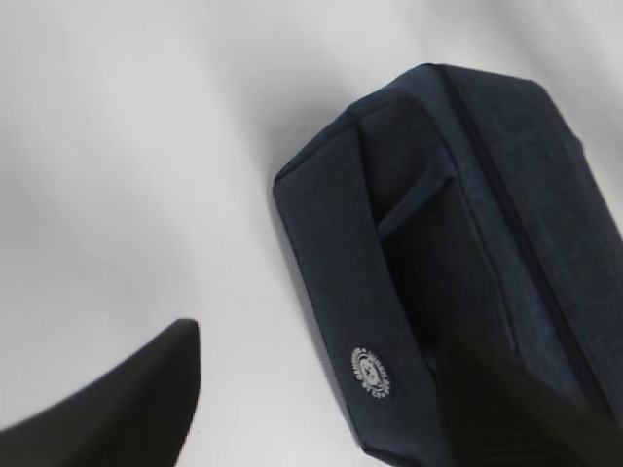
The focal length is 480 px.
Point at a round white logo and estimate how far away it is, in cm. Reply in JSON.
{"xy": [370, 372], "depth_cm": 32.4}
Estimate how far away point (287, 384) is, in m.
0.379
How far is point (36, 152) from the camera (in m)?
0.373
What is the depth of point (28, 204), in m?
0.362
